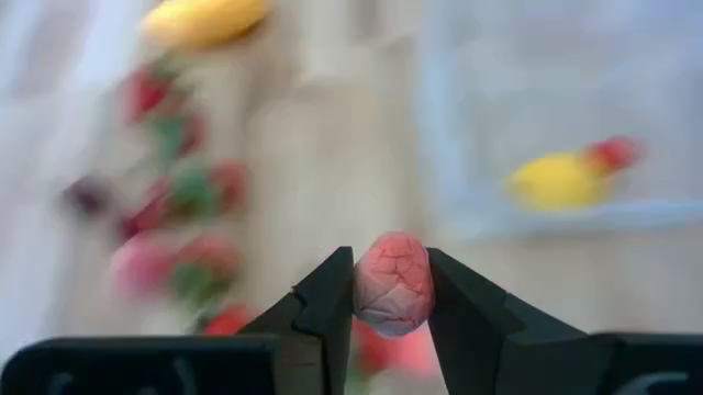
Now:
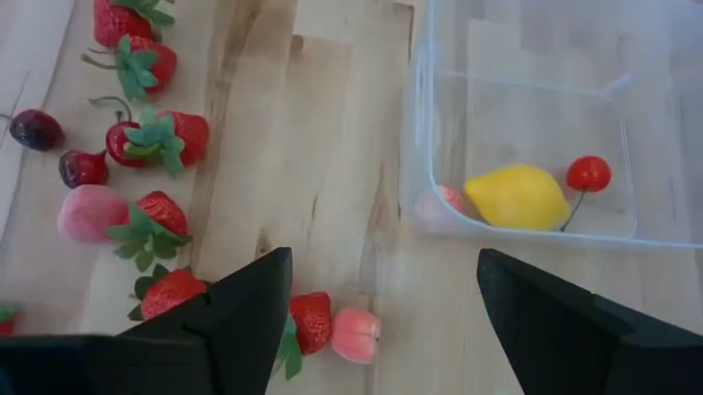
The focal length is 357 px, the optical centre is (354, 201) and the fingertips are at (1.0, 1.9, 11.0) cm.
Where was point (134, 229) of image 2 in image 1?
[184, 272]
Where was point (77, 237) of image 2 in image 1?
[128, 289]
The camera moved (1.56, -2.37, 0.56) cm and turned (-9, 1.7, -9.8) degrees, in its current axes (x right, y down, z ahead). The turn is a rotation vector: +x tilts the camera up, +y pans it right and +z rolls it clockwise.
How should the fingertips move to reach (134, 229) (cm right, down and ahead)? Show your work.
Match in image 1: (184, 272)
Lens distortion: small
With the camera's turn undone = (184, 272) rotated by (9, -1.7, 9.8) degrees = (168, 185)
Shift in y = 185 − 229 = -44 px
Pixels from centre = 185 − 201 = -16 px
Depth = (focal length × move down − pixels from centre × move ahead) ÷ shift = (357 × (-2.37) − (-16) × 0.56) ÷ (-44) = (-846.09 − (-8.96)) ÷ (-44) = -837.13 ÷ (-44) = 19.0 cm
Right of the camera = (x − centre x) × depth ÷ focal length = (134 − 354) × 19.0 ÷ 357 = -11.7 cm
Down from the camera = (y − centre y) × depth ÷ focal length = (229 − 201) × 19.0 ÷ 357 = 1.5 cm
Offset = (right, down, depth) − fingertips = (-11.7, 1.5, 19.0) − (1.0, 1.9, 11.0) = (-12.7, -0.4, 8.0) cm
Between the fingers? no
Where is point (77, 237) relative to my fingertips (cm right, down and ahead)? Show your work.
Match in image 1: (128, 289)
Lens distortion: small
With the camera's turn undone = (128, 289) rotated by (9, -1.7, 9.8) degrees = (110, 192)
Shift in y = 192 − 237 = -45 px
Pixels from centre = 192 − 201 = -9 px
Depth = (focal length × move down − pixels from centre × move ahead) ÷ shift = (357 × (-2.37) − (-9) × 0.56) ÷ (-45) = (-846.09 − (-5.04)) ÷ (-45) = -841.05 ÷ (-45) = 18.7 cm
Right of the camera ≈ -14.7 cm
Down from the camera ≈ 1.9 cm
Offset = (right, down, depth) − fingertips = (-14.7, 1.9, 18.7) − (1.0, 1.9, 11.0) = (-15.7, 0.0, 7.7) cm
Between the fingers? no
